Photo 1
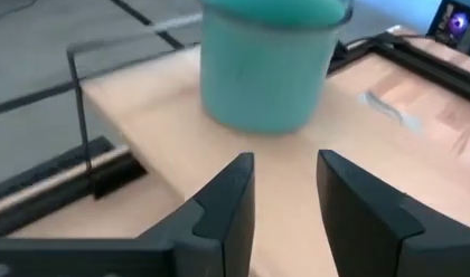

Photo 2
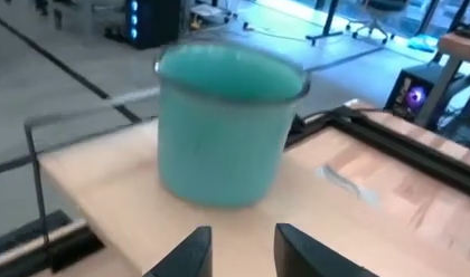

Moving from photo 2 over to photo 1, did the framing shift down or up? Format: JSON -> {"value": "down"}
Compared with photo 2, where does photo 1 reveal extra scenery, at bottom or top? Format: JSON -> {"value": "bottom"}
